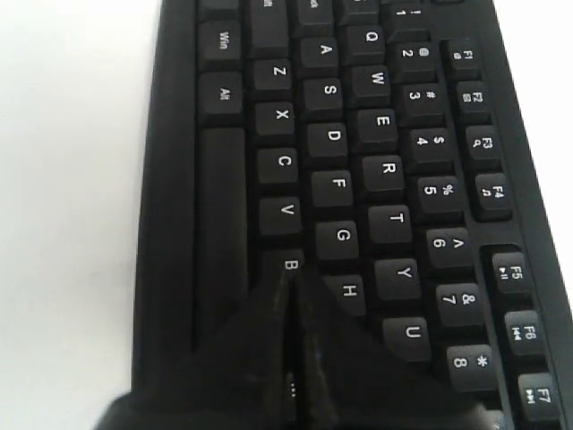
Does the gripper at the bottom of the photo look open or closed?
It looks closed
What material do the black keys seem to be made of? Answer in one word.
Plastic
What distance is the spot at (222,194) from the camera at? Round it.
6 inches.
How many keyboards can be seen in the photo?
There is one keyboard.
